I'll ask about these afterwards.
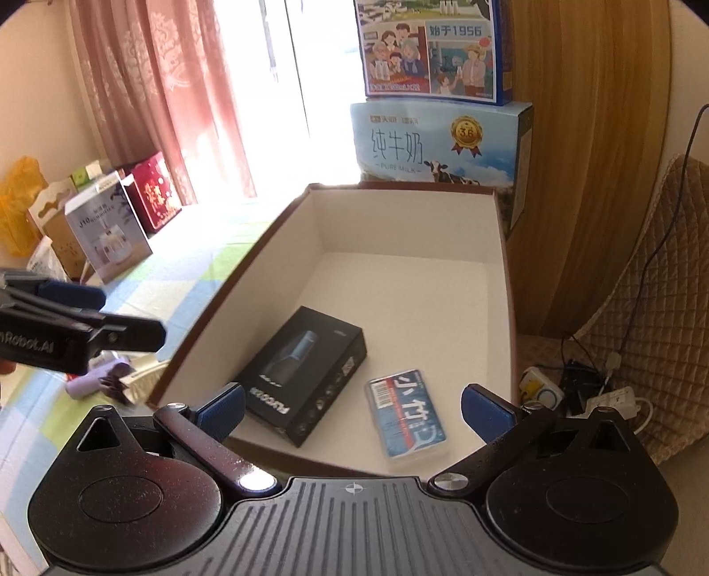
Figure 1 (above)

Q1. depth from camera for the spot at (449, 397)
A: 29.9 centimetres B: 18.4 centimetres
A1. A

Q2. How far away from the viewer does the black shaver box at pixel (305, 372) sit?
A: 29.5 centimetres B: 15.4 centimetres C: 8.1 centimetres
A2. A

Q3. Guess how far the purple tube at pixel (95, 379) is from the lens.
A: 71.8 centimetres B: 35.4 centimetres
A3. B

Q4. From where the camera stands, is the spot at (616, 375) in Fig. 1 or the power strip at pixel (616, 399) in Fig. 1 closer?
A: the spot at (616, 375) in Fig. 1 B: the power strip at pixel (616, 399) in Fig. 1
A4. B

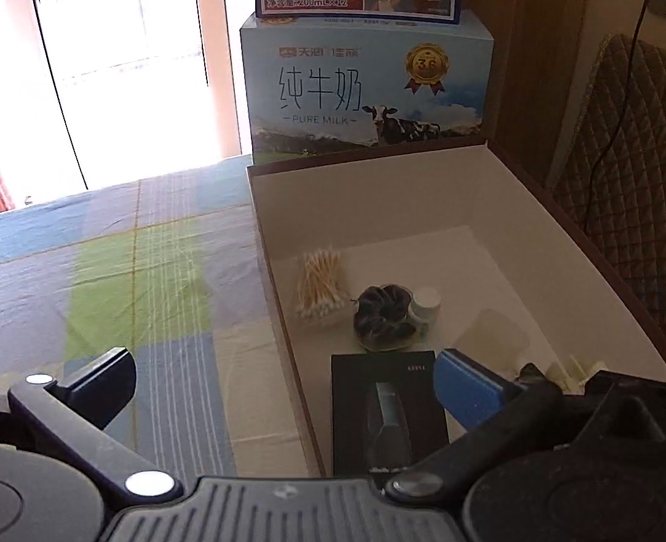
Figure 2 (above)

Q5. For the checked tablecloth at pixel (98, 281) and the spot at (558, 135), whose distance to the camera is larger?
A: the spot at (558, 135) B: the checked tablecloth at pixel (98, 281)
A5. A

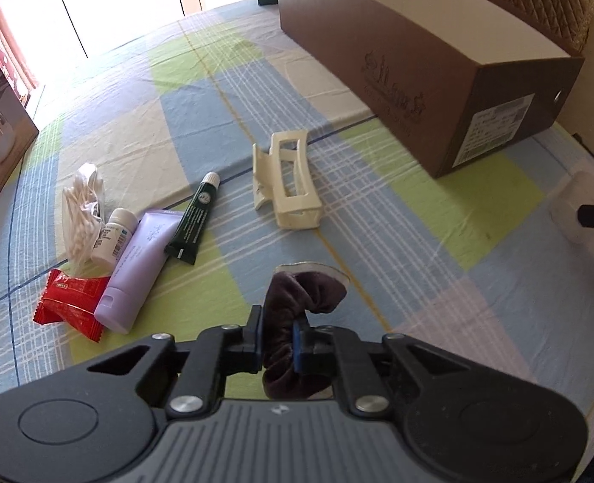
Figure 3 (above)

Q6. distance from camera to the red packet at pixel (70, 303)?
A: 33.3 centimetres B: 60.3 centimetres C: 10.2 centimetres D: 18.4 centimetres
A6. D

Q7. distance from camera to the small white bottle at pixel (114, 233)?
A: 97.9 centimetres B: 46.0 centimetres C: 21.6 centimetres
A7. C

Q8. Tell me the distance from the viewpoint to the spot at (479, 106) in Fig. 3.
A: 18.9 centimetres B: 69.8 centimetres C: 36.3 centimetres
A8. A

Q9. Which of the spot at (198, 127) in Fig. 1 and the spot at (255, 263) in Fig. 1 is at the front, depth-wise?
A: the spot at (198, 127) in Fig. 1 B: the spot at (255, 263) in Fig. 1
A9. B

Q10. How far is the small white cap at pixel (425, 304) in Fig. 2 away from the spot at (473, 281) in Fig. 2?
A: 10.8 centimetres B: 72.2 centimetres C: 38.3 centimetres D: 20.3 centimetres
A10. A

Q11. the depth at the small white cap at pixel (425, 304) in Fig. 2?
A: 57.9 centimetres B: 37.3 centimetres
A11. B

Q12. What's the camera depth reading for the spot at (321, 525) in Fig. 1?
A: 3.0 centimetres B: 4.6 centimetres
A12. B

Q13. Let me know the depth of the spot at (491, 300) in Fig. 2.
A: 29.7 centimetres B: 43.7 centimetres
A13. B

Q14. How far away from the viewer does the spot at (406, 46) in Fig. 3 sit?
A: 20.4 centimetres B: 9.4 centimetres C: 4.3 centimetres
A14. A

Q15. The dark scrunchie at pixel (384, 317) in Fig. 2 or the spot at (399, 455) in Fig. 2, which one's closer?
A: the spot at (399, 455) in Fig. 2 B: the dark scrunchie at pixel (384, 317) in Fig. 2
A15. A

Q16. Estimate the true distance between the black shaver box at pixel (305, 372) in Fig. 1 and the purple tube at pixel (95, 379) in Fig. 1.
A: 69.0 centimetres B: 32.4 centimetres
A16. B

